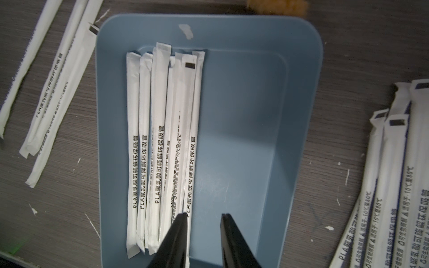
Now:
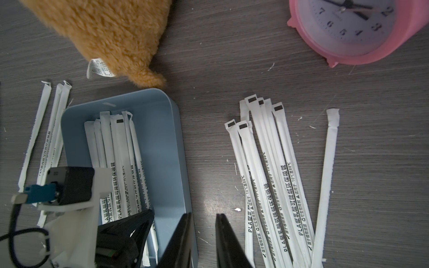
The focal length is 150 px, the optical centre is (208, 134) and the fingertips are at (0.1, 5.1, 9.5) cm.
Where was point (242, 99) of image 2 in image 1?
[402, 81]
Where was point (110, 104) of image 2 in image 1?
[188, 30]
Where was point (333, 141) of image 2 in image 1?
out of view
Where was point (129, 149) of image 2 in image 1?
[194, 114]
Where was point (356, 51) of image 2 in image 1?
out of view
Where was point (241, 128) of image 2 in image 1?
[393, 125]
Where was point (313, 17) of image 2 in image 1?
out of view
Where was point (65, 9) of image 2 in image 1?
out of view
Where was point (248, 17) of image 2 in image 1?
out of view
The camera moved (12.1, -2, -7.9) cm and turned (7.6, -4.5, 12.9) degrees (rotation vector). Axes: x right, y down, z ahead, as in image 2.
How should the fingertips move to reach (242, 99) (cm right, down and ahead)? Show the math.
In image 1: (402, 81)
Lens distortion: small
Without the rotation = (402, 81) rotated by (-7.6, 4.5, -12.9) degrees = (408, 53)
Parallax in x = 408 − 242 = 166 px
Pixels from centre = 408 − 208 = 200 px
Depth = (focal length × move right − pixels from centre × move ahead) / parallax = (150 × 12.1 − 200 × (-7.9)) / 166 = (1815 − (-1580)) / 166 = 3395 / 166 = 20.5 cm
Right of the camera ≈ 4.6 cm
Down from the camera ≈ -4.5 cm
Offset = (right, down, depth) − fingertips = (4.6, -4.5, 20.5) − (0.1, 5.1, 9.5) = (4.5, -9.6, 11.0) cm
Between the fingers? no
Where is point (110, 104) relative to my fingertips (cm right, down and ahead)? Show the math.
In image 1: (188, 30)
Lens distortion: small
Without the rotation = (188, 30) rotated by (-7.6, 4.5, -12.9) degrees = (182, 63)
Parallax in x = 182 − 110 = 72 px
Pixels from centre = 182 − 208 = -26 px
Depth = (focal length × move right − pixels from centre × move ahead) / parallax = (150 × 12.1 − (-26) × (-7.9)) / 72 = (1815 − 205.4) / 72 = 1609.6 / 72 = 22.4 cm
Right of the camera ≈ -14.6 cm
Down from the camera ≈ -4.2 cm
Offset = (right, down, depth) − fingertips = (-14.6, -4.2, 22.4) − (0.1, 5.1, 9.5) = (-14.7, -9.3, 12.9) cm
Between the fingers? no
